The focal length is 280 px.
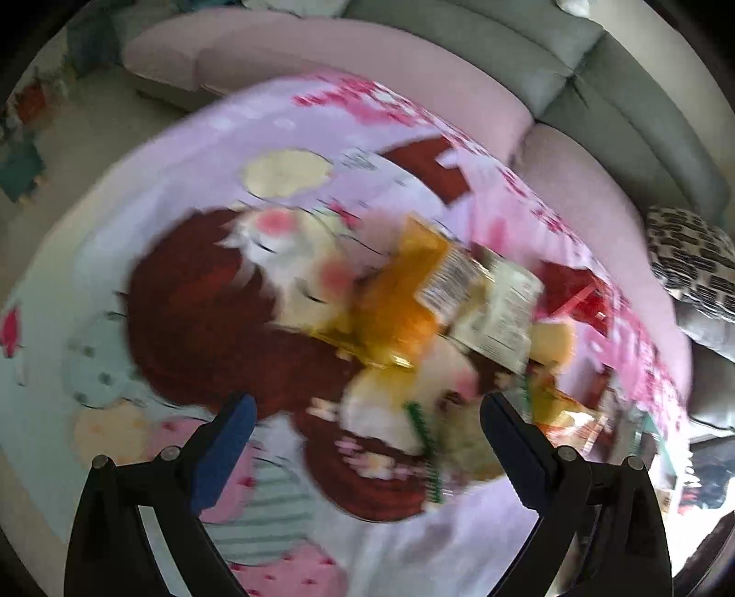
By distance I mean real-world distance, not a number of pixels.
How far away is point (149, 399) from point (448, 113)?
1.611 ft

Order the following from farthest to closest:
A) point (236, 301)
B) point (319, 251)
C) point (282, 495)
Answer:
point (319, 251) > point (236, 301) > point (282, 495)

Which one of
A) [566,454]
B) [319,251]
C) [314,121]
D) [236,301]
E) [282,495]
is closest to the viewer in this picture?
[566,454]

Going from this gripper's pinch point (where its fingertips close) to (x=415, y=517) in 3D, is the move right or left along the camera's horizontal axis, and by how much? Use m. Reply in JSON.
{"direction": "right", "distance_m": 0.029}

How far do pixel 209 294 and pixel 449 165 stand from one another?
240 millimetres

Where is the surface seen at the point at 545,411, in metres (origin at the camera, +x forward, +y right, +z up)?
(0.145, 0.114, -0.061)

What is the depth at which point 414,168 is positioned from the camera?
0.722 ft

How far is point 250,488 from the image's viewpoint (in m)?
0.12

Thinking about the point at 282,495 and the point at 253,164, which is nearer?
the point at 282,495

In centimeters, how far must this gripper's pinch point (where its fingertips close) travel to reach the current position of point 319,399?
3.2

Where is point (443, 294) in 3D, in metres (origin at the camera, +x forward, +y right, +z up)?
(0.138, 0.039, 0.011)

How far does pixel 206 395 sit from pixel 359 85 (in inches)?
14.74

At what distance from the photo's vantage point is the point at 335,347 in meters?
0.16

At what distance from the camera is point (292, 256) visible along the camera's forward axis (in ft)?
0.54

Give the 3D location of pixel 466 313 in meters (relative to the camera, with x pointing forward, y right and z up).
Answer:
(0.184, 0.068, 0.002)

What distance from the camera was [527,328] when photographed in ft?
0.60

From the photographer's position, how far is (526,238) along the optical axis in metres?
0.24

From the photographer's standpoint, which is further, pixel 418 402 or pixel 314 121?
pixel 314 121

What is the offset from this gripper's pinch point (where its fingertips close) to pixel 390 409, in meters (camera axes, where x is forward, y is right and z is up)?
(0.026, 0.014, -0.019)

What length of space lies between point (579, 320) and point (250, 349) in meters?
0.28

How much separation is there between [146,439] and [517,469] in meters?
0.17

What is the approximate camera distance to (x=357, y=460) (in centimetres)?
14.1

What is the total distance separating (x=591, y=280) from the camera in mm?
185

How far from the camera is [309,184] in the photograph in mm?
182

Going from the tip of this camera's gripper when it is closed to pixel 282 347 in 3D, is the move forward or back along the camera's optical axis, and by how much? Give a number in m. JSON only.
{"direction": "forward", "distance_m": 0.020}

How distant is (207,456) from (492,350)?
18.0 centimetres

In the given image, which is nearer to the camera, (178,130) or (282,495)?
(282,495)
